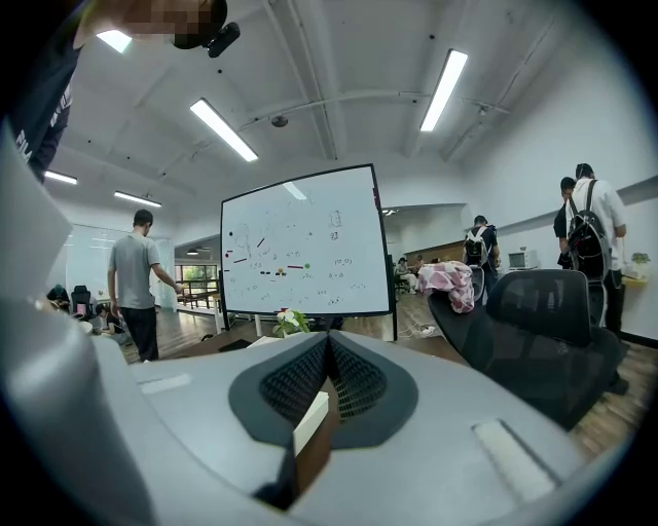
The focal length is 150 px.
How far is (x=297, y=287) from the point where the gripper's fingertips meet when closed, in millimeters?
880

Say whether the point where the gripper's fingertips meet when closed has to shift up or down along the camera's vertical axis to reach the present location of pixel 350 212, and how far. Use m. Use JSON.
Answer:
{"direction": "up", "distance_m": 0.325}

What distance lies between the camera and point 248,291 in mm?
1036

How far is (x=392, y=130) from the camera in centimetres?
240.5

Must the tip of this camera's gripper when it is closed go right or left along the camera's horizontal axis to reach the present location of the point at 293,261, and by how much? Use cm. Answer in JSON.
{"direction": "left", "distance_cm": 21.7}

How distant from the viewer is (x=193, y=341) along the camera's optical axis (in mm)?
2163

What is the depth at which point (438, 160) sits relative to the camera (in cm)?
271.9

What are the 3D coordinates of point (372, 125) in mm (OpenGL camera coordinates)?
(812, 2451, -2324)

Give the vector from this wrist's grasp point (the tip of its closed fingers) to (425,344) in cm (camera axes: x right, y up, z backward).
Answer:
(41.1, -31.4, -43.7)

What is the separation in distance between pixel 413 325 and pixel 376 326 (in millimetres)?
641

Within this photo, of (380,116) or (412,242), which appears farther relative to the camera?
(412,242)

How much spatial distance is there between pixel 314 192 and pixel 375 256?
1.829 ft

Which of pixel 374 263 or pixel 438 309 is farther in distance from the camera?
pixel 374 263

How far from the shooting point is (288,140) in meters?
2.630

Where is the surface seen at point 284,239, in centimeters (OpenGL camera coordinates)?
(-29.2, 11.6, -99.0)

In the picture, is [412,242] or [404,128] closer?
[404,128]

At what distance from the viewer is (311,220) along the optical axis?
95.6cm

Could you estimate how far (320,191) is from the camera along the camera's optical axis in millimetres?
950

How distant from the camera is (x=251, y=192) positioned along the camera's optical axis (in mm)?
1070

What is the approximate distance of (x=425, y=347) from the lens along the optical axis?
517mm

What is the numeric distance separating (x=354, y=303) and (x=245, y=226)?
0.937m

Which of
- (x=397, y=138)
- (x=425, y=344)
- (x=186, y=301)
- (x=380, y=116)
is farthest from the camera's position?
(x=186, y=301)

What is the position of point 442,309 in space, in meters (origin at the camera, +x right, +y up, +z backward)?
(0.547, -0.251, -0.631)

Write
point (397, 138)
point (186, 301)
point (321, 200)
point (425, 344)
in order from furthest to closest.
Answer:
point (186, 301), point (397, 138), point (321, 200), point (425, 344)

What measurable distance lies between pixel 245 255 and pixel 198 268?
6.292 m

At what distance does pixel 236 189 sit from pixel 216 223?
1017 millimetres

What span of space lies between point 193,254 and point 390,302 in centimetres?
745.4
